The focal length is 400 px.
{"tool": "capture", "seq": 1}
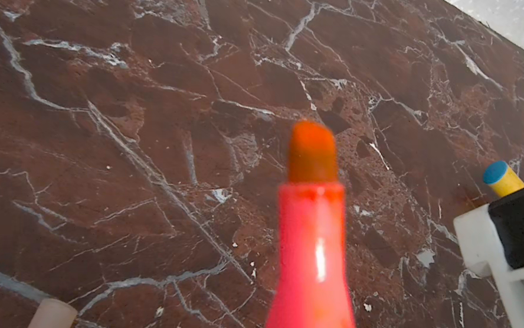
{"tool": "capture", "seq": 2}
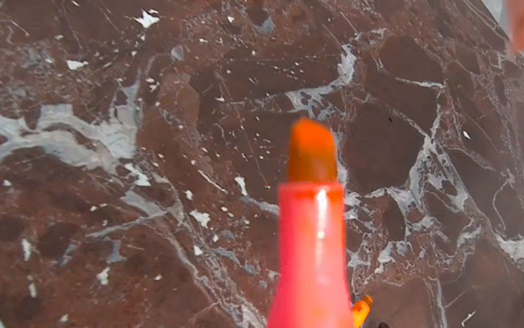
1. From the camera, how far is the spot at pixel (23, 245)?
6.1 in
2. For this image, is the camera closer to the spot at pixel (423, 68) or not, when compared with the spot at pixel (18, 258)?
No
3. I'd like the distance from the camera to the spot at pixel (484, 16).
17.6 in
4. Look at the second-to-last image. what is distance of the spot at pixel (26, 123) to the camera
9.5 in
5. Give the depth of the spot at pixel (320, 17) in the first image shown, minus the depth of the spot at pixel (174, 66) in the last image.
7.1 in
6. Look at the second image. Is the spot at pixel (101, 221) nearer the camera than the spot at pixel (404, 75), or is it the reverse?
The spot at pixel (101, 221)
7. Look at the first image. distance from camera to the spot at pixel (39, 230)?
8.5 in
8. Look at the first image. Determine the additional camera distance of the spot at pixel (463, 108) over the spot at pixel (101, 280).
8.9 in
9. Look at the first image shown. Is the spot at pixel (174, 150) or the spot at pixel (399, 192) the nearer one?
The spot at pixel (174, 150)
